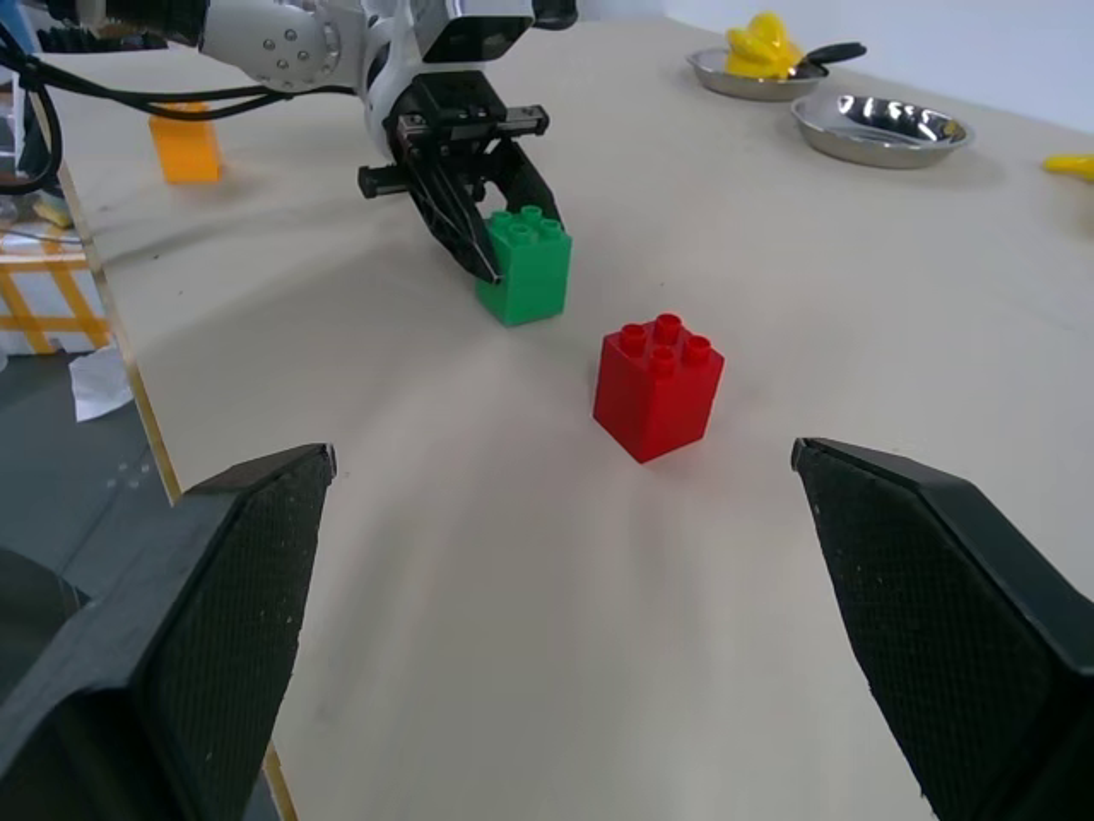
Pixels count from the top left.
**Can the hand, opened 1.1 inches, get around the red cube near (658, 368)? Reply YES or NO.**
NO

